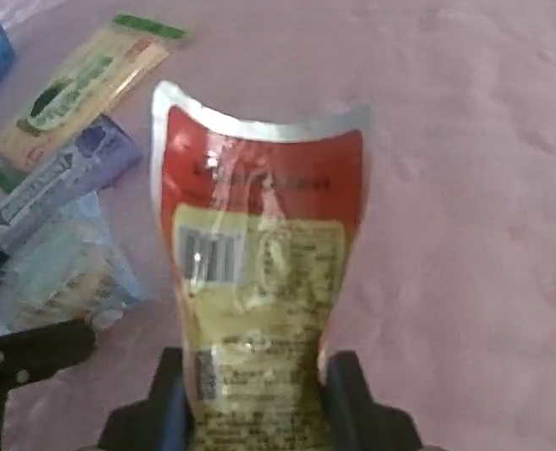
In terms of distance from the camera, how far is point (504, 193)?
17.6cm

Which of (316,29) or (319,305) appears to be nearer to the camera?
(319,305)

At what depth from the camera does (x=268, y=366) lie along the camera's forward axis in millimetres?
102

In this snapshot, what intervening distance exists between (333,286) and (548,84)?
15.9cm

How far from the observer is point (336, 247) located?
110 millimetres

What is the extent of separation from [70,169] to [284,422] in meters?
0.157

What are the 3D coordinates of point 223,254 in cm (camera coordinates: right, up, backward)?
(-1.1, -0.6, -10.6)

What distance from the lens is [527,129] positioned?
0.620 ft

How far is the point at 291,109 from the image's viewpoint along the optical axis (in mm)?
221

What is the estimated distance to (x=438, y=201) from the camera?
181 millimetres

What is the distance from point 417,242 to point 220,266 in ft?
0.298

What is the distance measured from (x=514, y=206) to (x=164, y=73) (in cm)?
18.2

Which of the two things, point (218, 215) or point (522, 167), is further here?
point (522, 167)

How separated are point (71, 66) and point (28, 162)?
0.067 meters

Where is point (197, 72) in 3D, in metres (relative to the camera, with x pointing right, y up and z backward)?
(-0.040, 0.077, -0.251)

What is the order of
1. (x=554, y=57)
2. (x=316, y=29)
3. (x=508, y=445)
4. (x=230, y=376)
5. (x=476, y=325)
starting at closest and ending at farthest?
(x=230, y=376), (x=508, y=445), (x=476, y=325), (x=554, y=57), (x=316, y=29)

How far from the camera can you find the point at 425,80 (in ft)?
0.701

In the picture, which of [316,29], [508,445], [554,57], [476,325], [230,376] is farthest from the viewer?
[316,29]

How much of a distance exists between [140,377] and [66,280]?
0.146ft

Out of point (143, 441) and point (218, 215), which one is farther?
point (218, 215)

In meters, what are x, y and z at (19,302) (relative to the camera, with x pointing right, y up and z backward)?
(-0.099, -0.030, -0.180)

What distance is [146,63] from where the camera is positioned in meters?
0.260

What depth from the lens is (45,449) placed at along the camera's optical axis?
15.9 centimetres
